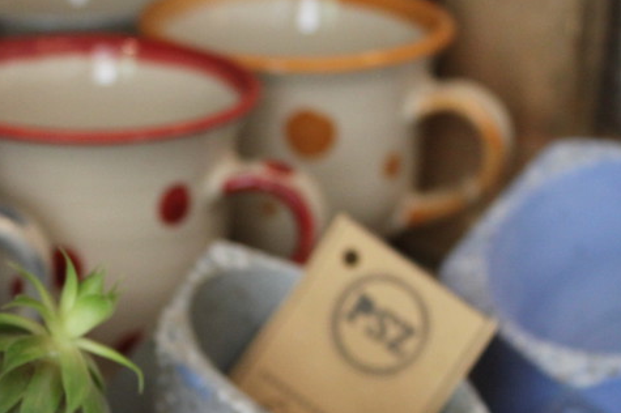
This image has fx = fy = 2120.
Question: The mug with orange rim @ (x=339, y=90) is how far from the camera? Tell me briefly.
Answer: Depth: 616 mm.

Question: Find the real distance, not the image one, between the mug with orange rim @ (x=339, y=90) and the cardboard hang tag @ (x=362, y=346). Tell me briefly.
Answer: About 114 mm apart.

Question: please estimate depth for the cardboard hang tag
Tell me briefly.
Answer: Its depth is about 532 mm.

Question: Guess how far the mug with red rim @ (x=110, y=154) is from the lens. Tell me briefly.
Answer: Estimated at 548 mm.

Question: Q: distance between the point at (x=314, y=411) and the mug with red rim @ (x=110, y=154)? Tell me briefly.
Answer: They're about 86 mm apart.

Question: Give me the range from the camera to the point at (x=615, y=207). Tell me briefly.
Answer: 607 mm, roughly.

